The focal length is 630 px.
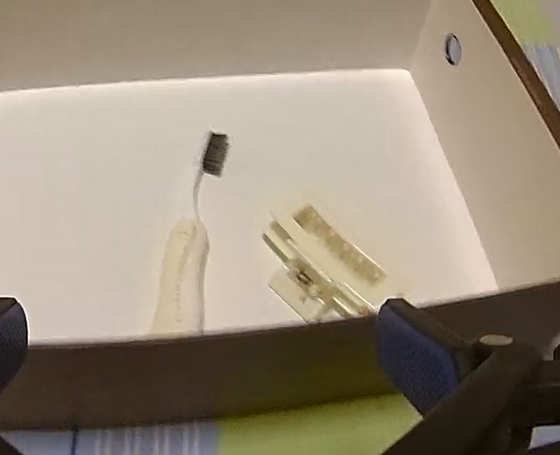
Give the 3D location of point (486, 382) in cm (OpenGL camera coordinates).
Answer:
(3.1, -2.4, -8.9)

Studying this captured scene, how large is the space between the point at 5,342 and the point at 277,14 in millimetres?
313

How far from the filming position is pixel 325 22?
0.395m

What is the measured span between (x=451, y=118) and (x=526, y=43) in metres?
0.164

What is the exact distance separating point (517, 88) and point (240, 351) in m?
0.209

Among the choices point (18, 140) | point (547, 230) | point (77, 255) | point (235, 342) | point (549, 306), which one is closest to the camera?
point (235, 342)

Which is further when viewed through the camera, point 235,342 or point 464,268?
point 464,268

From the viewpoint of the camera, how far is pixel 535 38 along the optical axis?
0.501 m

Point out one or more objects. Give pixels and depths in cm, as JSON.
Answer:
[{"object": "white toothbrush", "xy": [194, 226], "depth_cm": 35.3}, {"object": "cream hair clip", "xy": [324, 264], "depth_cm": 32.5}]

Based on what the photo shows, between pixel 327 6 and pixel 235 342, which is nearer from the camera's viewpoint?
pixel 235 342

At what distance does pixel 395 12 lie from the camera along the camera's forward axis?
15.72 inches

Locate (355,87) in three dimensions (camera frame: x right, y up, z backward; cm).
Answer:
(5.5, 9.8, -43.4)

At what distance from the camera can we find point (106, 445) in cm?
28.2

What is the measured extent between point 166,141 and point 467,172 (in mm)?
192

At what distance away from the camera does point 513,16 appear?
0.515 metres

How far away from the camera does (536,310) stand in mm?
251

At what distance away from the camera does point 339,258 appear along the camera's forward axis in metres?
0.341

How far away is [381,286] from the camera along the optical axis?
322mm
